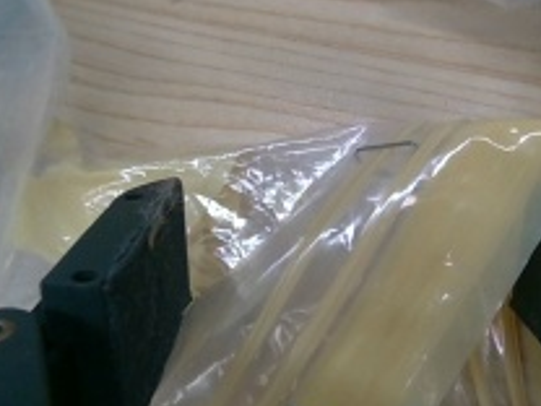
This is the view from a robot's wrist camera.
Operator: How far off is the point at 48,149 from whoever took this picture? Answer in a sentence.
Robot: I'd say 11.9cm.
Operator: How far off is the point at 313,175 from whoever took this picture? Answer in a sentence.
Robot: I'd say 10.6cm.
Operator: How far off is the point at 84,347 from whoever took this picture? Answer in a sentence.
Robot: I'd say 6.8cm.
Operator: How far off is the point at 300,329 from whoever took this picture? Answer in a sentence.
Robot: I'd say 9.1cm.
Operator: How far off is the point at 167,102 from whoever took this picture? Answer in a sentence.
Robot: I'd say 13.6cm.
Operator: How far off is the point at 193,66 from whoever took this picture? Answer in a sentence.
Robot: I'd say 14.0cm.
